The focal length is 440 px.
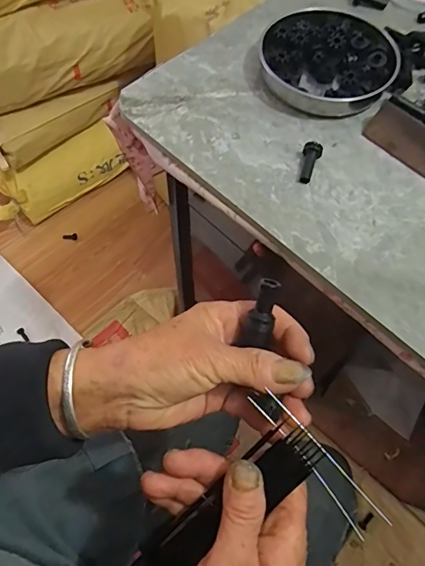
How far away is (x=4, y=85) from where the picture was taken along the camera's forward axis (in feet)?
3.278

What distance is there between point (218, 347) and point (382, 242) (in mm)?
205

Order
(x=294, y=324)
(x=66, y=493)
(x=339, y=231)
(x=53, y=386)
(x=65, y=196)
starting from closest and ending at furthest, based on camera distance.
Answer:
(x=53, y=386) → (x=294, y=324) → (x=339, y=231) → (x=66, y=493) → (x=65, y=196)

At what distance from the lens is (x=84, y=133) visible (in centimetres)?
122.6

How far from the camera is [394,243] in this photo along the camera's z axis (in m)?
0.384

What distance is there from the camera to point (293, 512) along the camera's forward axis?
25.6 centimetres

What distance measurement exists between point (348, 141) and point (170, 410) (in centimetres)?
31.8

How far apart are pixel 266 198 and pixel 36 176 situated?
38.09 inches

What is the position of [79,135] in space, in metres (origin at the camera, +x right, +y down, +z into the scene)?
(-0.366, -0.406, 1.221)

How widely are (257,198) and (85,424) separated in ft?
0.790

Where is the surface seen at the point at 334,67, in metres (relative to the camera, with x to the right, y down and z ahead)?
(0.129, -0.227, 0.469)

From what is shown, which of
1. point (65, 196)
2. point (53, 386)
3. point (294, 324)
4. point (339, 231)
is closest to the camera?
point (53, 386)

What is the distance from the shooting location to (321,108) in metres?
0.440

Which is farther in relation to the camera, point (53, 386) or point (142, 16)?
point (142, 16)

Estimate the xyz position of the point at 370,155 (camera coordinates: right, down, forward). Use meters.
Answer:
(0.154, -0.124, 0.430)

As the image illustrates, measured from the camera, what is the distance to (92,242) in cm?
128.4

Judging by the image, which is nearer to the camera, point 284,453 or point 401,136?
point 284,453

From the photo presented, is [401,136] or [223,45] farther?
[223,45]

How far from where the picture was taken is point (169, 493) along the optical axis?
276mm

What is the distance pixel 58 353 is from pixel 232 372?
0.342 ft

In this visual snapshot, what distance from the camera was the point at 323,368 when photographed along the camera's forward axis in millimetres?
1065

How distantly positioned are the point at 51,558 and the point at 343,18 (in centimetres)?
60.4

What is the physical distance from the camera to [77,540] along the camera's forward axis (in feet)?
1.368
